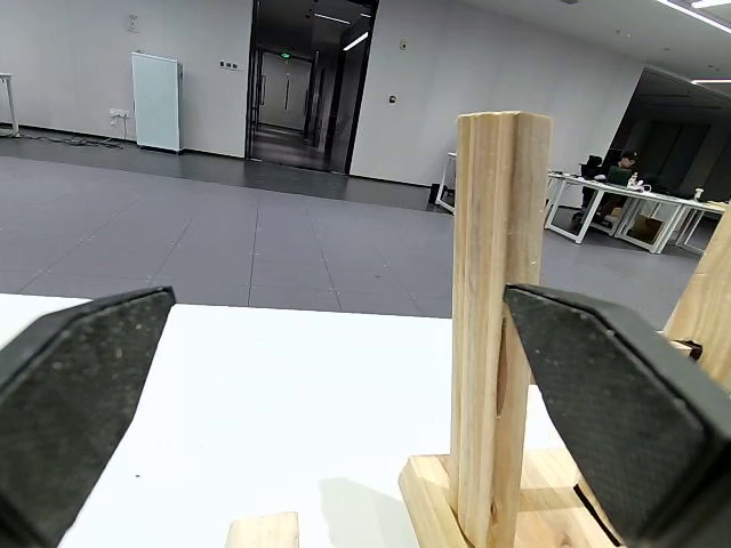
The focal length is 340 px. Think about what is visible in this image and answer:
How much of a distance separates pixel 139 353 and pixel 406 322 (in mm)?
374

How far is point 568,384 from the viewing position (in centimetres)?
7.1

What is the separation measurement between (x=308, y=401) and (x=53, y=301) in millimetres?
277

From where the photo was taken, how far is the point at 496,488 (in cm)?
16.9

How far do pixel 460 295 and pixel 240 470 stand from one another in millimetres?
180

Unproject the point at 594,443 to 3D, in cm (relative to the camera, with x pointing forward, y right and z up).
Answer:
(6.4, 4.3, -2.9)

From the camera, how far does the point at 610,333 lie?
0.197ft

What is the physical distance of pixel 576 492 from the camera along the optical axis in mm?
235

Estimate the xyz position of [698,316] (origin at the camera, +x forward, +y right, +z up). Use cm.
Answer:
(20.0, 19.5, -1.6)

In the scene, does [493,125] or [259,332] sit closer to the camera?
[493,125]

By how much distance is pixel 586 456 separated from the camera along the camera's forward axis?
0.218ft

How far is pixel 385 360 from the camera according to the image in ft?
1.168

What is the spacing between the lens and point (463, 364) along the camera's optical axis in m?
0.165

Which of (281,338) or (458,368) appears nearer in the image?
(458,368)

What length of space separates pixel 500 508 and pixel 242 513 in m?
0.142

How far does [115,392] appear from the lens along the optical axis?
0.072 metres

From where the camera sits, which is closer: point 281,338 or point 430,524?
point 430,524
